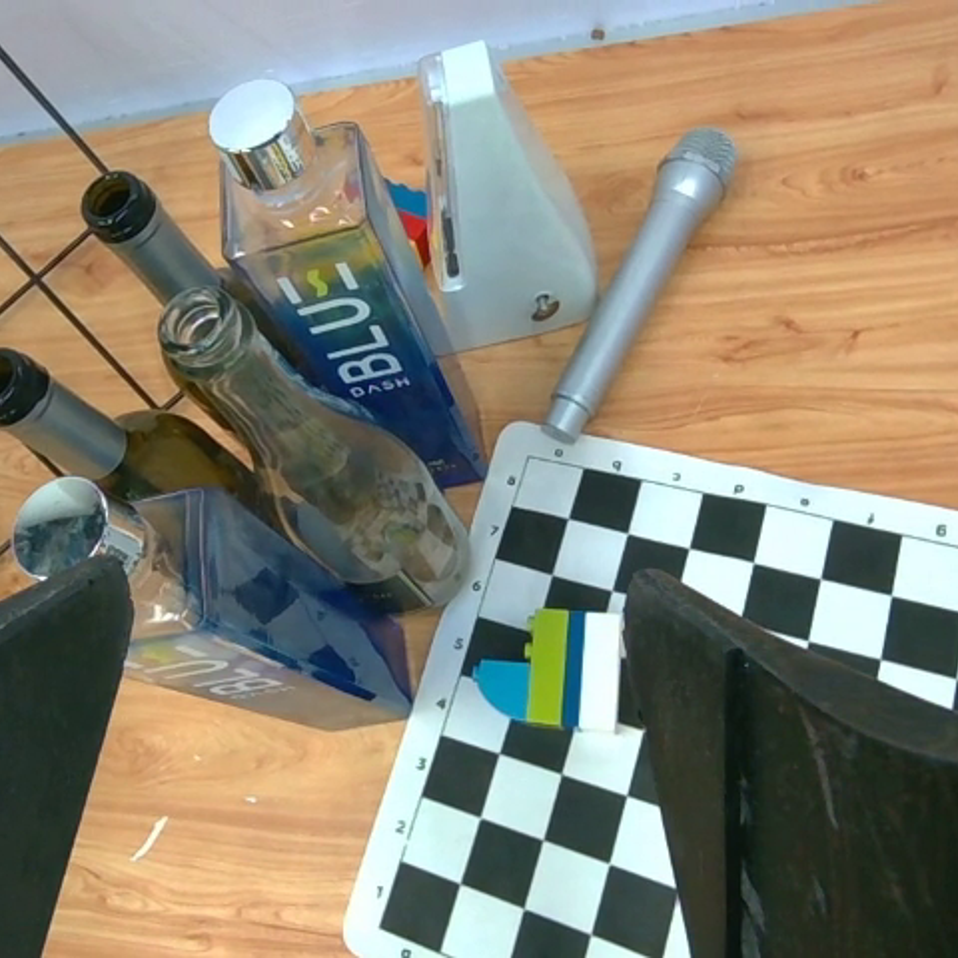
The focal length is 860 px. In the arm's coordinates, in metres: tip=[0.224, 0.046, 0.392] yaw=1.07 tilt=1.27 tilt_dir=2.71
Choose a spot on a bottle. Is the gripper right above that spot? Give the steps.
Bottle: pixel (370, 519)
Going straight down, the gripper lands at: (558, 748)
Error right in the image ≈ -0.072 m
Error up in the image ≈ 0.096 m
Image right, in the arm's axes = (cos(yaw), sin(yaw)) = (cos(1.07), sin(1.07)) = (0.480, 0.877)
Image up, in the arm's axes = (-sin(yaw), cos(yaw)) = (-0.877, 0.480)
Move = error right × image right + error up × image up = -0.072 × (0.480, 0.877) + 0.096 × (-0.877, 0.480) = (-0.119, -0.017) m
Target = tip + move = (0.224, 0.046) + (-0.119, -0.017) = (0.105, 0.029) m
Distance to move = √((-0.119)² + (-0.017)²) = 0.120 m
Lined up (within 0.02 m)? 0.120 ≥ 0.02, so no
